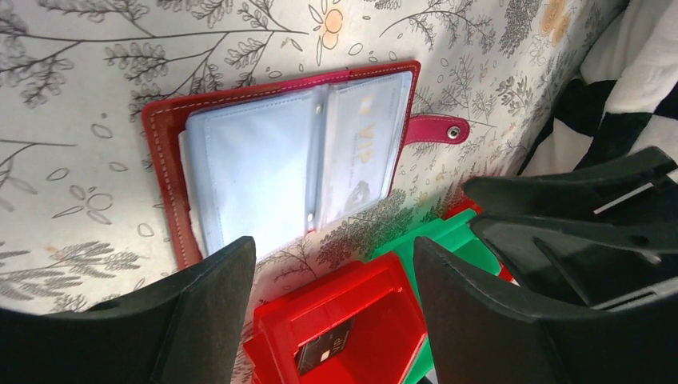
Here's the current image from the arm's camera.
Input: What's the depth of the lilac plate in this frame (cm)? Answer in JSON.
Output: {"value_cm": null}
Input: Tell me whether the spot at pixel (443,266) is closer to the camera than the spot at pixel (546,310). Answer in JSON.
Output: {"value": false}
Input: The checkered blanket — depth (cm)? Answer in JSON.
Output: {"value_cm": 34}
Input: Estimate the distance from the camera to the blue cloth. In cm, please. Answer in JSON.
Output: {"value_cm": null}
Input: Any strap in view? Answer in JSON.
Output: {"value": true}
